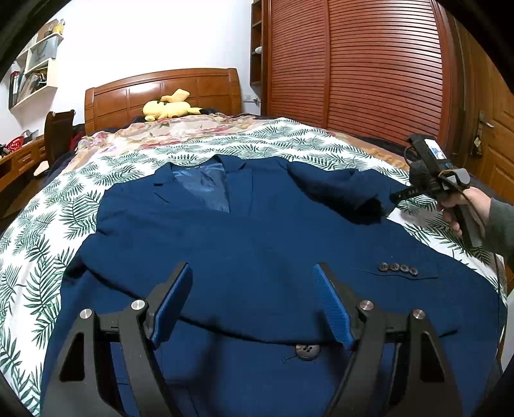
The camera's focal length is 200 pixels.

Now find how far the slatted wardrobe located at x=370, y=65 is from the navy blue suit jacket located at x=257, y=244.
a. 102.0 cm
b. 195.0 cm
a

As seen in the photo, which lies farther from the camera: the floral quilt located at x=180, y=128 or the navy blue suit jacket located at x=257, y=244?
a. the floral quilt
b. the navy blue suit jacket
a

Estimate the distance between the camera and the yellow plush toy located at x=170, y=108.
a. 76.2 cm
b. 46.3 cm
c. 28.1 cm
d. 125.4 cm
d

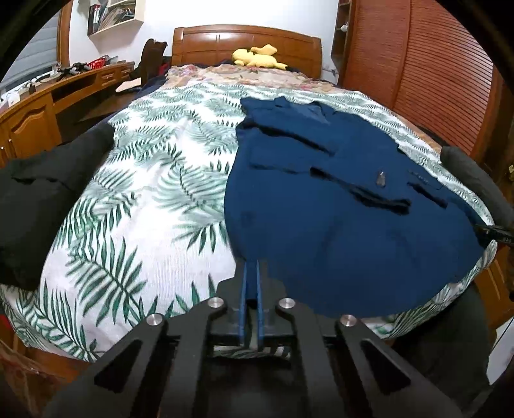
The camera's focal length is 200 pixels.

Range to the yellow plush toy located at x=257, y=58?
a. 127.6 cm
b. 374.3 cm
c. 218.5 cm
a

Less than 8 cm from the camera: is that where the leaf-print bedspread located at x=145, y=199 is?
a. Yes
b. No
b

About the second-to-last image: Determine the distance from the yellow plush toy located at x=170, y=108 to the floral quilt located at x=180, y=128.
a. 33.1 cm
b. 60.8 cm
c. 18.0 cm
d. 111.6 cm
a

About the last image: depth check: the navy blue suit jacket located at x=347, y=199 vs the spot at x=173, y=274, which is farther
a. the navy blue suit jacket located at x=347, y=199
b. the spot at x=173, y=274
a

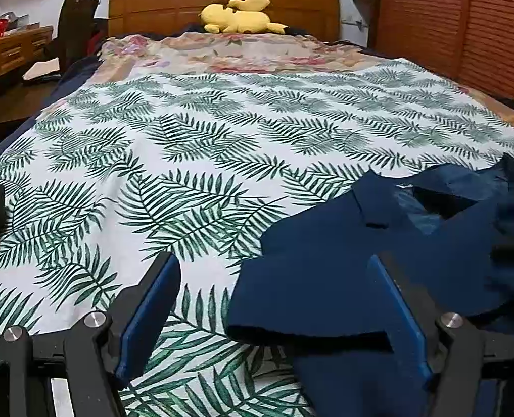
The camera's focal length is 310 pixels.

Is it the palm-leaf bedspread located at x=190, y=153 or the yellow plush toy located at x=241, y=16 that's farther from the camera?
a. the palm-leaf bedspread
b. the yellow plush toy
b

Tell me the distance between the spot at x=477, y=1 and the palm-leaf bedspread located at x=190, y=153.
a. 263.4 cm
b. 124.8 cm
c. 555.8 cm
b

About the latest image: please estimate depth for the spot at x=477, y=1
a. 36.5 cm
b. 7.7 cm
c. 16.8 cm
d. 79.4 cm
d

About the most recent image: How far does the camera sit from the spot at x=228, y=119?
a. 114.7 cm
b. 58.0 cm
b

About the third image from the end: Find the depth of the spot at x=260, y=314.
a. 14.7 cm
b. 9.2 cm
a

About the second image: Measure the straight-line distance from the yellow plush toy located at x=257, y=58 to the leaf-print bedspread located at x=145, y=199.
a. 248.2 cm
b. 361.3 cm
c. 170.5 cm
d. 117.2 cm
c

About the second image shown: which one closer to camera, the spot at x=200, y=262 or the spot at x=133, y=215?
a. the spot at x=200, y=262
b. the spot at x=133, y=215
a

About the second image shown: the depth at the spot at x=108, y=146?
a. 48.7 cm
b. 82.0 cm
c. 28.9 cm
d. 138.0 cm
c

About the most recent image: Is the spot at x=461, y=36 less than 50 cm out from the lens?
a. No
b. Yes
a

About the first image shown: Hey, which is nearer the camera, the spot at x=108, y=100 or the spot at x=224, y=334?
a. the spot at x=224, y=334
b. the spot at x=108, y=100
a

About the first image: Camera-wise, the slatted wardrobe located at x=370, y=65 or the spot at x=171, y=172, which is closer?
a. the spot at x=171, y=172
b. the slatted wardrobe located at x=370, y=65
a

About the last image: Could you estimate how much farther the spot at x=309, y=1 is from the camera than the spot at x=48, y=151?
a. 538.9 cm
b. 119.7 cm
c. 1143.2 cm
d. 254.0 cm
b

